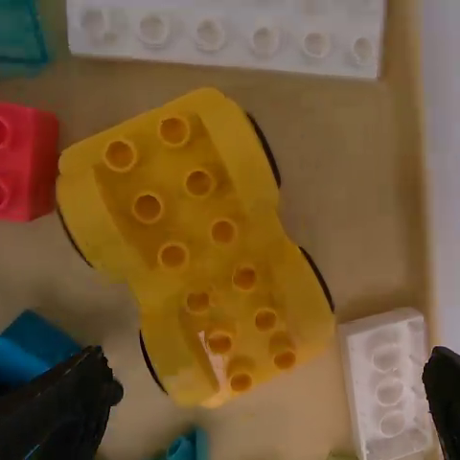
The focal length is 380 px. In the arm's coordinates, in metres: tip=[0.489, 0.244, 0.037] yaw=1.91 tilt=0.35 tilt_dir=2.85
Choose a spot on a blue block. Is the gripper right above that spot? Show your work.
Blue block: at (29, 354)
Where the gripper would land: (246, 324)
Gap right in the image ~ -0.068 m
Gap up in the image ~ -0.006 m
Image right, in the arm's axes = (cos(yaw), sin(yaw)) = (cos(1.91), sin(1.91)) = (-0.333, 0.943)
Image up, in the arm's axes = (-sin(yaw), cos(yaw)) = (-0.943, -0.333)
Move = gap right * image right + gap up * image up = -0.068 * (-0.333, 0.943) + (-0.006) * (-0.943, -0.333) = (0.028, -0.062) m
Goal = tip + move = (0.489, 0.244) + (0.028, -0.062) = (0.517, 0.182) m
Length of the move = sqrt(0.028**2 + (-0.062)**2) = 0.068 m
Lined up (within 0.02 m)? 0.068 >= 0.02, so no
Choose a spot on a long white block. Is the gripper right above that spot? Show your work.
Long white block: at (226, 34)
Where the gripper would land: (246, 324)
Gap right in the image ~ -0.003 m
Gap up in the image ~ 0.091 m
Image right, in the arm's axes = (cos(yaw), sin(yaw)) = (cos(1.91), sin(1.91)) = (-0.333, 0.943)
Image up, in the arm's axes = (-sin(yaw), cos(yaw)) = (-0.943, -0.333)
Move = gap right * image right + gap up * image up = -0.003 * (-0.333, 0.943) + 0.091 * (-0.943, -0.333) = (-0.085, -0.033) m
Goal = tip + move = (0.489, 0.244) + (-0.085, -0.033) = (0.404, 0.211) m
Length of the move = sqrt((-0.085)**2 + (-0.033)**2) = 0.091 m
Lined up (within 0.02 m)? 0.091 >= 0.02, so no
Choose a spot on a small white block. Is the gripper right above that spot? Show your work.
Small white block: at (388, 382)
Where the gripper would land: (246, 324)
Gap right in the image ~ 0.060 m
Gap up in the image ~ -0.037 m
Image right, in the arm's axes = (cos(yaw), sin(yaw)) = (cos(1.91), sin(1.91)) = (-0.333, 0.943)
Image up, in the arm's axes = (-sin(yaw), cos(yaw)) = (-0.943, -0.333)
Move = gap right * image right + gap up * image up = 0.060 * (-0.333, 0.943) + (-0.037) * (-0.943, -0.333) = (0.015, 0.069) m
Goal = tip + move = (0.489, 0.244) + (0.015, 0.069) = (0.504, 0.313) m
Length of the move = sqrt(0.015**2 + 0.069**2) = 0.071 m
Lined up (within 0.02 m)? 0.071 >= 0.02, so no
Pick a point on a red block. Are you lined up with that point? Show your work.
Red block: at (7, 159)
Where the gripper would land: (246, 324)
Gap right in the image ~ -0.065 m
Gap up in the image ~ 0.054 m
Image right, in the arm's axes = (cos(yaw), sin(yaw)) = (cos(1.91), sin(1.91)) = (-0.333, 0.943)
Image up, in the arm's axes = (-sin(yaw), cos(yaw)) = (-0.943, -0.333)
Move = gap right * image right + gap up * image up = -0.065 * (-0.333, 0.943) + 0.054 * (-0.943, -0.333) = (-0.029, -0.079) m
Goal = tip + move = (0.489, 0.244) + (-0.029, -0.079) = (0.460, 0.165) m
Length of the move = sqrt((-0.029)**2 + (-0.079)**2) = 0.084 m
Lined up (within 0.02 m)? 0.084 >= 0.02, so no
